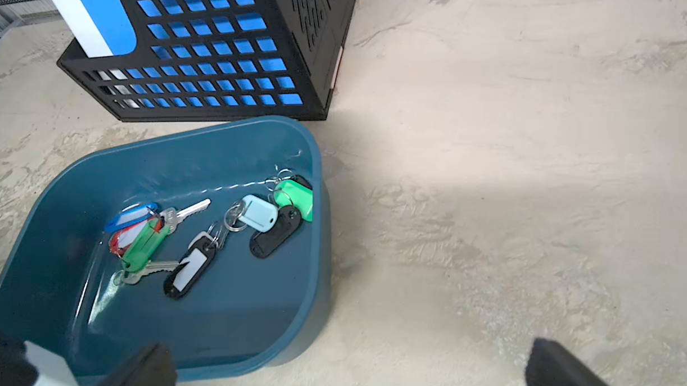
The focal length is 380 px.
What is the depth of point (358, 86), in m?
0.381
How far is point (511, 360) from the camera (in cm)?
23.0
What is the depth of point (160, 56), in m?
0.343
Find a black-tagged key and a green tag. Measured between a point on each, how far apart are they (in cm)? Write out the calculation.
Black-tagged key: at (266, 243), depth ~ 30.8 cm
Green tag: at (293, 193), depth ~ 32.2 cm
Gap across the image ~ 4.1 cm
Depth gap = 32.2 - 30.8 = 1.4 cm
Straight-line distance = sqrt(gap across the image**2 + depth gap**2) = sqrt(4.1**2 + 1.4**2) = 4.3 cm
